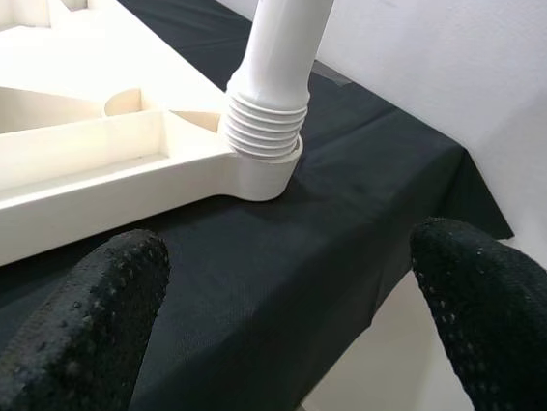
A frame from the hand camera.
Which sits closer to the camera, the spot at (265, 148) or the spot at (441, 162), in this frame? spot at (265, 148)
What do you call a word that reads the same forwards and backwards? A palindrome
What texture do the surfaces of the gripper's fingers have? Small raised bumps
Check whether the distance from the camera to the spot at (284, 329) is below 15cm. No.
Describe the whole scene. A cream-coloured plastic frame with open compartments lies on a black cloth, and a white tube with a ridged lower end stands at its corner. Two dark, textured gripper fingers reach in from the bottom of the view. A plain pale wall is behind the cloth-covered surface.
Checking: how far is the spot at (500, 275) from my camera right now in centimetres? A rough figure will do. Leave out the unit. 7
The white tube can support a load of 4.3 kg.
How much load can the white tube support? The white tube can support a load of 4.3 kg.
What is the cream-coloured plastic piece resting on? A black cloth
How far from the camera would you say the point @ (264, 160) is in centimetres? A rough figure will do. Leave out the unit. 24
